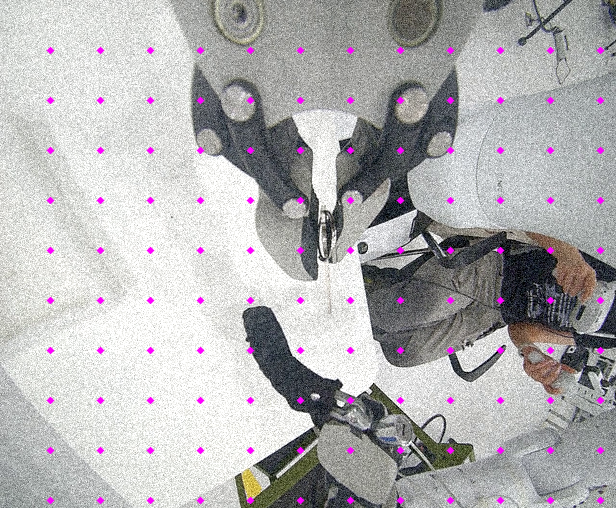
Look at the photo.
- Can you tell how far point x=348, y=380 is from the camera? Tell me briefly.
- It's roughly 56.9 centimetres from the lens.
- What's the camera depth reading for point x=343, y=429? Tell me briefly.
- Its depth is about 15.8 centimetres.
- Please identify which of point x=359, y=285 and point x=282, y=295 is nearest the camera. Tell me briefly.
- Point x=282, y=295 is closer to the camera.
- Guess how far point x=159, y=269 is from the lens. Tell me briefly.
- Depth: 34.6 centimetres.
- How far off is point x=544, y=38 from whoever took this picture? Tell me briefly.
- It's about 162.8 centimetres away.
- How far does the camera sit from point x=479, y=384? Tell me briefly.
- That's 216.9 centimetres.
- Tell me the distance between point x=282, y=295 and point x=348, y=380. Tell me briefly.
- My estimate is 30.0 centimetres.
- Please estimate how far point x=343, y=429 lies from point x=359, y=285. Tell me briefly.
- ~38.1 centimetres
